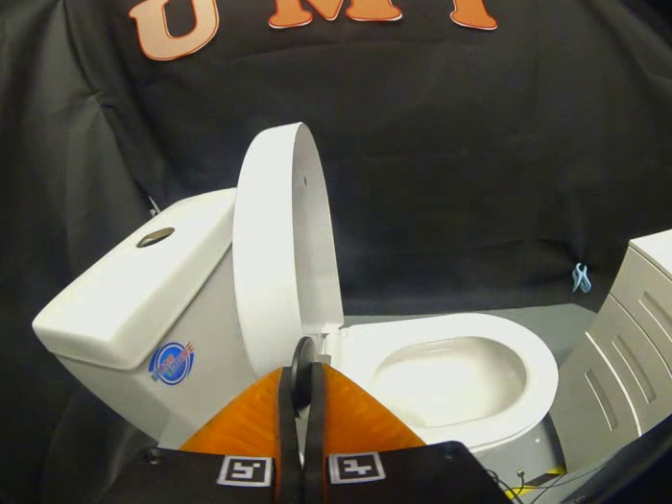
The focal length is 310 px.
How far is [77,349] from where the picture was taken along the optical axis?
0.20 m

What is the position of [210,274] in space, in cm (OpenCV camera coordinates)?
(-12.8, 2.7, 30.4)

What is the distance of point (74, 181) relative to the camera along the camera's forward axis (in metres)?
0.69

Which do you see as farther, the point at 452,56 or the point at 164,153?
the point at 164,153

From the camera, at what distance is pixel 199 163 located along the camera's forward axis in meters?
0.96

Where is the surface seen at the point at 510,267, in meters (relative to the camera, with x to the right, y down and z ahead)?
(0.700, 0.072, 1.122)

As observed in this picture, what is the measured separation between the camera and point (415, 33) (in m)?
0.67

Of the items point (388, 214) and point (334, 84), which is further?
point (388, 214)

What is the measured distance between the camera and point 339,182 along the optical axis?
0.97 metres

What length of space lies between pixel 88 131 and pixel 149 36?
0.43m

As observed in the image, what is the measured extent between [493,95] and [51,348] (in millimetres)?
1168

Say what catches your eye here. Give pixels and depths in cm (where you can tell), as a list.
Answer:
- seat (445, 377)
- tank (139, 291): 22.6 cm
- pale cabinet (658, 322)
- toilet lid (279, 244)

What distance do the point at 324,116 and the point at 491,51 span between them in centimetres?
60.4

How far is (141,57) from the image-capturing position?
70.7 cm

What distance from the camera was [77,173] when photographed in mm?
696

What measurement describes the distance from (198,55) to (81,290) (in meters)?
0.90

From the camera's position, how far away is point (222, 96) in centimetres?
81.1

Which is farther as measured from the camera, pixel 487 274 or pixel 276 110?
pixel 487 274
